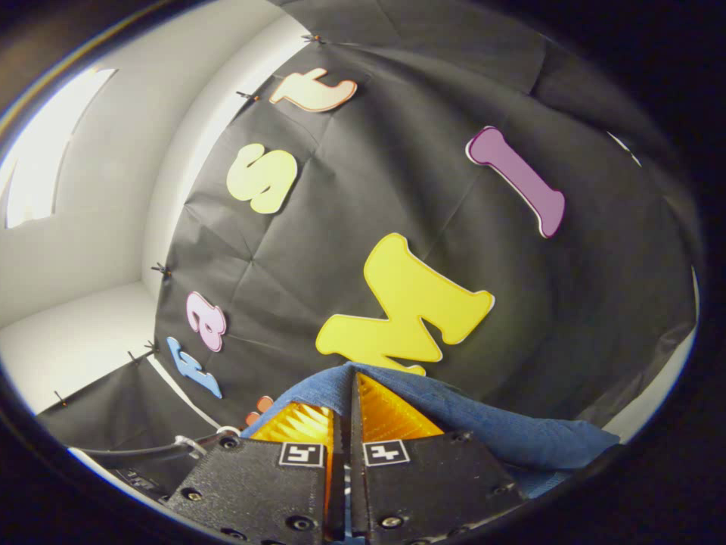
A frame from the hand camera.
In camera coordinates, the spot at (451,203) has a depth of 0.456m.
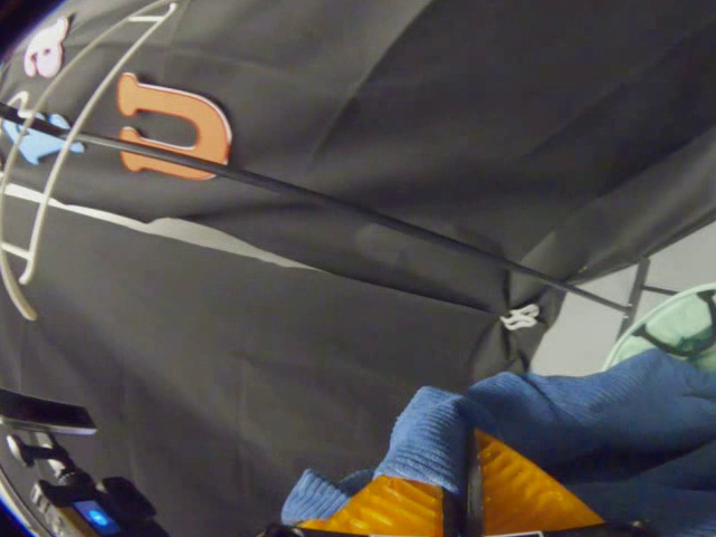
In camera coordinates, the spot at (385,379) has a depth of 0.959m.
